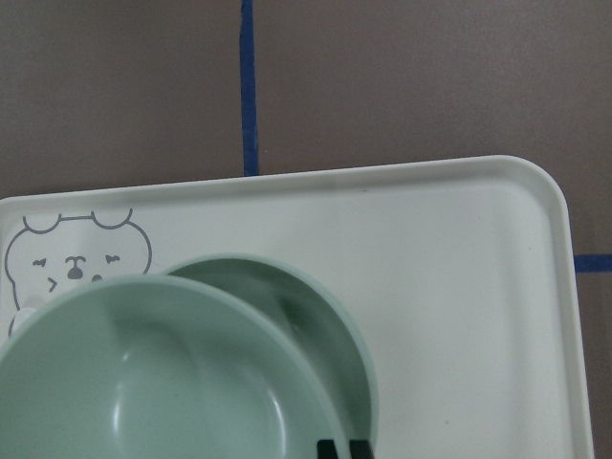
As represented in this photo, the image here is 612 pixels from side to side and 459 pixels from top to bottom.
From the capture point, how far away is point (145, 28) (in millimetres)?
314

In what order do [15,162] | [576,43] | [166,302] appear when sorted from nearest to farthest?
[166,302], [576,43], [15,162]

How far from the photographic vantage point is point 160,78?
30.6cm

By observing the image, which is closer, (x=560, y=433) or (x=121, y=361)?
(x=121, y=361)

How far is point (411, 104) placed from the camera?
27.1cm

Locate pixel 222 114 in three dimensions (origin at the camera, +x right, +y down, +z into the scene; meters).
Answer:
(-0.056, -0.076, 0.294)

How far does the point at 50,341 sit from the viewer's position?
191 millimetres

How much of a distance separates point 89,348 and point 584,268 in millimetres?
256

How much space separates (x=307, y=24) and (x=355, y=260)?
0.518 feet

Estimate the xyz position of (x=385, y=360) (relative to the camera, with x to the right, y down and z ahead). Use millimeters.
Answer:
(45, 76, 254)

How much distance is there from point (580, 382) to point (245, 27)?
29.3 cm

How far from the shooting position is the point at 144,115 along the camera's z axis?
30.5cm

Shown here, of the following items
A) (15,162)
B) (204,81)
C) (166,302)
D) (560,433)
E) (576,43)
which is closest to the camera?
(166,302)

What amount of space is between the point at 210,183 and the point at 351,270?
4.11 inches

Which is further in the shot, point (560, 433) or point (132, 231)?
point (132, 231)

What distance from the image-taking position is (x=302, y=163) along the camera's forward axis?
27.9 centimetres

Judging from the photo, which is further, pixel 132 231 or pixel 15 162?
pixel 15 162

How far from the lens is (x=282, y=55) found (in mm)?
291

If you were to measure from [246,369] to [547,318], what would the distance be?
164mm

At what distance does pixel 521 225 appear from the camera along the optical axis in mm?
250

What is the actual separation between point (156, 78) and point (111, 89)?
0.035 meters

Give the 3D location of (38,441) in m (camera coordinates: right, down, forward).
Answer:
(-0.114, 0.091, 0.187)

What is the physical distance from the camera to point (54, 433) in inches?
7.54
